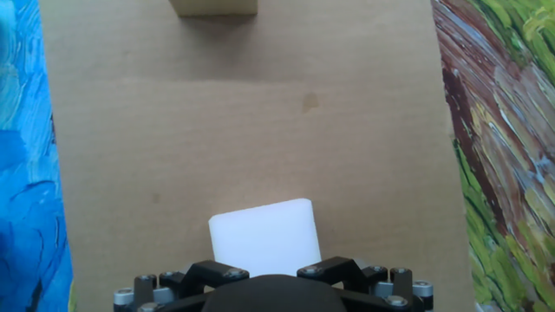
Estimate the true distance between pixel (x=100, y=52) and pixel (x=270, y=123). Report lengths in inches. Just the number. 5.2
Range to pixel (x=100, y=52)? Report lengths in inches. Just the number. 11.1
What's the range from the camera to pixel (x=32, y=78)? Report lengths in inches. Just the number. 11.0
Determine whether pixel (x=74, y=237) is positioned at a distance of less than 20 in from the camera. yes
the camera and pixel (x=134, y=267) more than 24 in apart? no
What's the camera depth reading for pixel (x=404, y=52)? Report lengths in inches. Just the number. 11.8
